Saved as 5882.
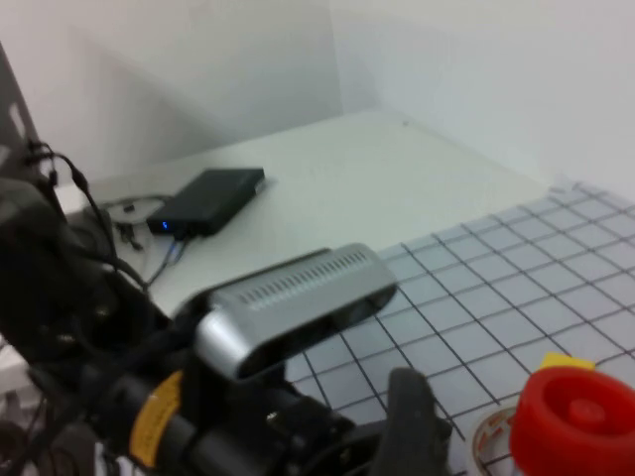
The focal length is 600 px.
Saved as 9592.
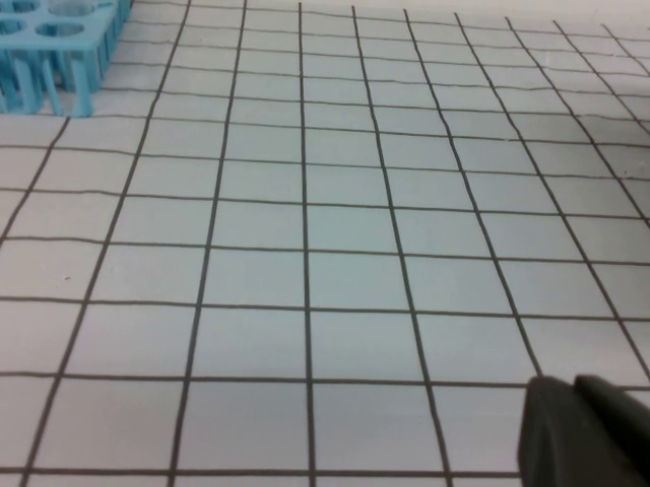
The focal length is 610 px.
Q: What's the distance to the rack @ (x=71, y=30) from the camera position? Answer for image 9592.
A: I'd say 14.0 inches.
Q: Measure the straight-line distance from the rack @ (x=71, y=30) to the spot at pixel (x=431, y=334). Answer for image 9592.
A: Roughly 10.5 inches in a straight line.
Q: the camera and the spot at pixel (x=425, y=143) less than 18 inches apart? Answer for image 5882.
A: no
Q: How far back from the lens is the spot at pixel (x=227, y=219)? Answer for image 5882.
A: Approximately 32.3 inches.
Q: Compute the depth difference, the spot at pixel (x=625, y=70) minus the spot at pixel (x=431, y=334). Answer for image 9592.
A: My estimate is 9.1 inches.
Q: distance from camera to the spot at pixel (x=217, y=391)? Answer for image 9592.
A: The spot at pixel (x=217, y=391) sits about 9.4 inches away.
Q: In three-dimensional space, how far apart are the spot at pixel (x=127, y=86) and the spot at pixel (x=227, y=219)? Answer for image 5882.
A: About 15.7 inches apart.
